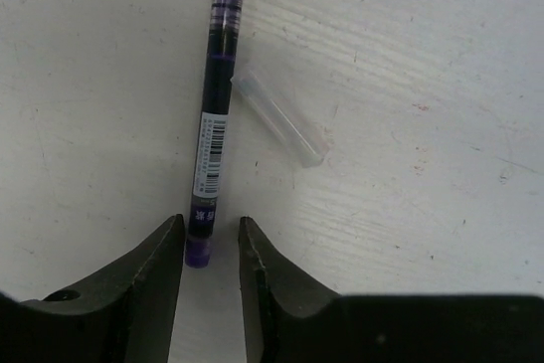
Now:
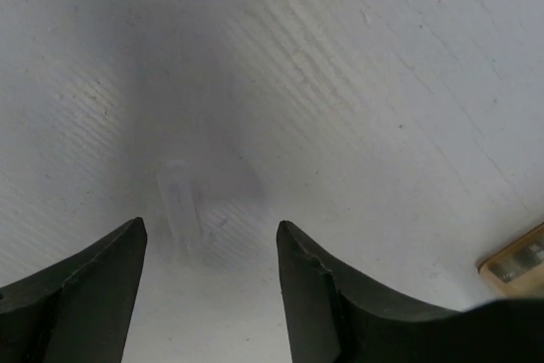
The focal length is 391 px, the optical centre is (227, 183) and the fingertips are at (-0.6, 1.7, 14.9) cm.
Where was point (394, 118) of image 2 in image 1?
out of view
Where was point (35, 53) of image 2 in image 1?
[78, 13]
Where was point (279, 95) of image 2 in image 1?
out of view
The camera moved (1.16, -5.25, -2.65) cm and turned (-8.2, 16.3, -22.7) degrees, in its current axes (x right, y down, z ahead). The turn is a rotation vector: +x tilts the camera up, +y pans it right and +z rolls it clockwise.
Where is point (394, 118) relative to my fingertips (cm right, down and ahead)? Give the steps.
In image 1: out of view, so can't triangulate
Depth ≈ 15.2 cm
Right of the camera = (x - centre x) · depth / focal length = (394 - 227) · 15.2 / 391 = 6.5 cm
Down from the camera = (y - centre y) · depth / focal length = (118 - 183) · 15.2 / 391 = -2.5 cm
Offset = (right, down, depth) - fingertips = (6.5, -2.5, 15.2) - (-0.6, 1.7, 14.9) = (7.1, -4.2, 0.3) cm
Would the fingertips close on that exact spot? no
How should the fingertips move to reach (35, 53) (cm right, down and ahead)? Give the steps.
In image 1: (78, 13)
Lens distortion: small
Without the rotation = (78, 13) rotated by (8.2, -16.3, 22.7) degrees = (28, -172)
Shift in y = -172 - 53 = -225 px
Pixels from centre = -172 - 183 = -355 px
Depth = (focal length · move down - pixels from centre · move ahead) / shift = (391 · (-5.25) - (-355) · (-2.65)) / (-225) = (-2052.75 - 940.75) / (-225) = -2993.5 / (-225) = 13.3 cm
Right of the camera = (x - centre x) · depth / focal length = (35 - 227) · 13.3 / 391 = -6.5 cm
Down from the camera = (y - centre y) · depth / focal length = (53 - 183) · 13.3 / 391 = -4.4 cm
Offset = (right, down, depth) - fingertips = (-6.5, -4.4, 13.3) - (-0.6, 1.7, 14.9) = (-5.9, -6.1, -1.6) cm
Would the fingertips close on that exact spot? no
